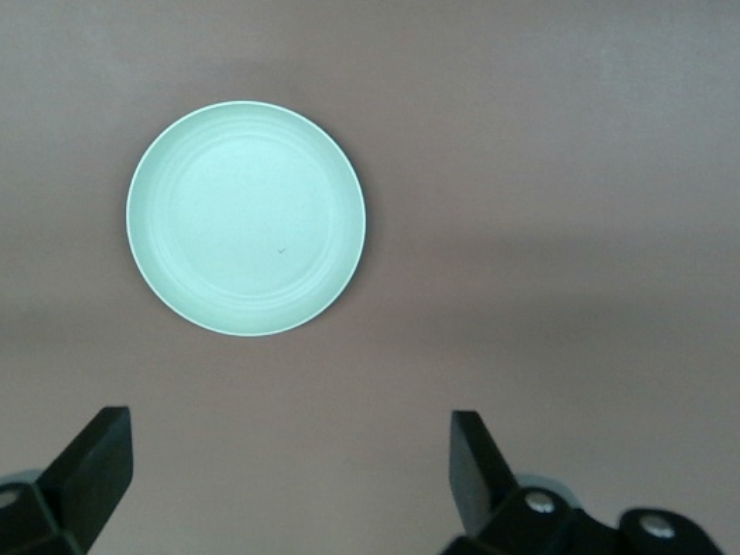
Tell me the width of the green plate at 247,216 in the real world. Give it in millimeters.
about 228 mm
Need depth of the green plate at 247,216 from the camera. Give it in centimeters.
about 53.4 cm
